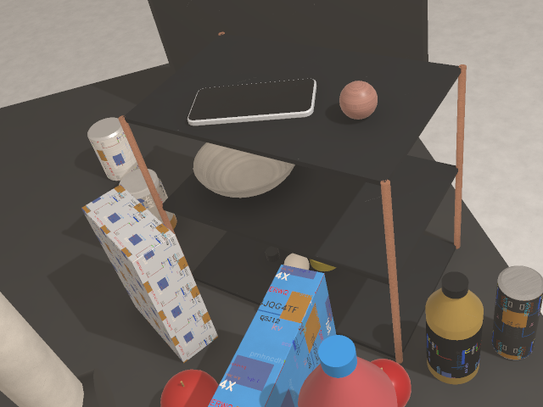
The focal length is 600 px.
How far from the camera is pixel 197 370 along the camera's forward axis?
31.04 inches

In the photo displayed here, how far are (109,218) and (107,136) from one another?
401 millimetres

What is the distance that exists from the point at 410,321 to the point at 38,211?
2.507 feet

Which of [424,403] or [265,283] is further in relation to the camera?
[265,283]

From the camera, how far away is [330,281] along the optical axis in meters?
0.93

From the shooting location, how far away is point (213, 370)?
0.86 m

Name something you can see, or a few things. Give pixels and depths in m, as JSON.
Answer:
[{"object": "box", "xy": [152, 270], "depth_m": 0.755}, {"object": "ball", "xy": [358, 100], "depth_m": 0.653}, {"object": "phone", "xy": [254, 103], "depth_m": 0.734}, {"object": "bottle", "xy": [454, 330], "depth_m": 0.694}]

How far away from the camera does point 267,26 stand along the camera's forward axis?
1109 millimetres

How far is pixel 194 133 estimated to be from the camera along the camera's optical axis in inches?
28.51

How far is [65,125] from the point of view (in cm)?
143.1

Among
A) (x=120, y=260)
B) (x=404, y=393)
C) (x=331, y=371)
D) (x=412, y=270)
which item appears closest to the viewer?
(x=331, y=371)

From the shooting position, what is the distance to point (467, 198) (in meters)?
2.15

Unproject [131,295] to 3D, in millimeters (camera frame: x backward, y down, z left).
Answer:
(-932, 142, 216)

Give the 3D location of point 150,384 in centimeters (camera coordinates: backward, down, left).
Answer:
(-86.0, 25.7, 17.2)

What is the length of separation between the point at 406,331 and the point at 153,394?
0.37 meters

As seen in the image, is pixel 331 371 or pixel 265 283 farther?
pixel 265 283

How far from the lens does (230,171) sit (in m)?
0.91

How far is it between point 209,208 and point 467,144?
175.0 cm
